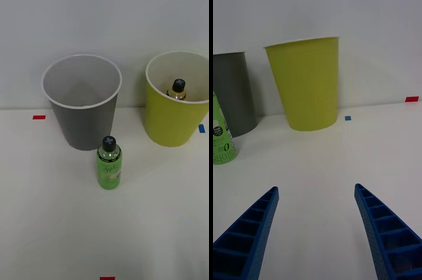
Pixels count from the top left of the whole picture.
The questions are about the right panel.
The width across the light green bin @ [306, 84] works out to 17 centimetres.
